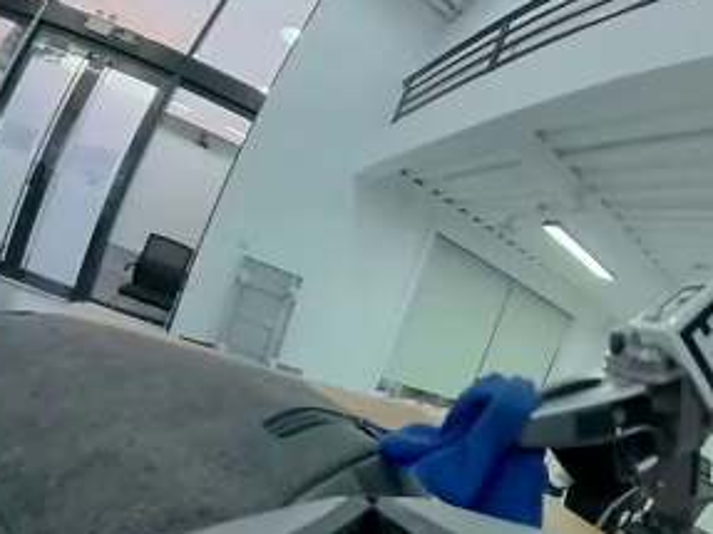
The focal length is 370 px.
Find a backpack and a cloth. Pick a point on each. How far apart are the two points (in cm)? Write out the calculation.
Backpack: pixel (63, 443), depth ≈ 11.4 cm
Cloth: pixel (480, 448), depth ≈ 24.0 cm
Offset across the image ≈ 19.5 cm
Depth offset = 24.0 - 11.4 = 12.6 cm
Distance = sqrt(offset across the image^2 + depth offset^2) = sqrt(19.5^2 + 12.6^2) = 23.2 cm
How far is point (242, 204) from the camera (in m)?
3.570
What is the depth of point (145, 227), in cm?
345.0
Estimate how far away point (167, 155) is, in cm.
343.9
